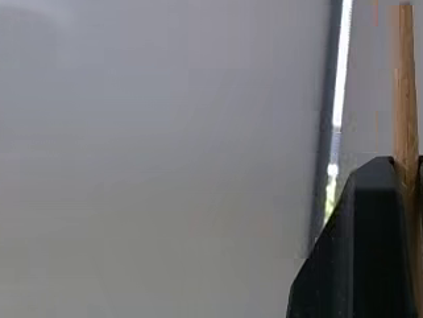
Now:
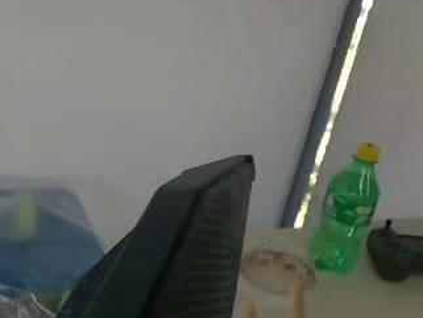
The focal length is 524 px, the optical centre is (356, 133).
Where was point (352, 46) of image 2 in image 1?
hidden
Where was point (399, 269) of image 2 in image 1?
out of view
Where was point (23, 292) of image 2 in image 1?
out of view
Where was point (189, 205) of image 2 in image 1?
on the gripper
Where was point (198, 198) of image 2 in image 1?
on the gripper
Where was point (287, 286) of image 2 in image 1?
out of view
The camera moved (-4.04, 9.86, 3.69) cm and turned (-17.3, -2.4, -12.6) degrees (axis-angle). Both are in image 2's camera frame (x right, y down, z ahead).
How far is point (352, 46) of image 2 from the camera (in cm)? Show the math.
In image 1: hidden, so can't triangulate
Depth by eye ~ 96.0 cm
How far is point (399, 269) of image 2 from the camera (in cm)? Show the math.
In image 1: out of view, so can't triangulate
Depth by eye ~ 67.8 cm
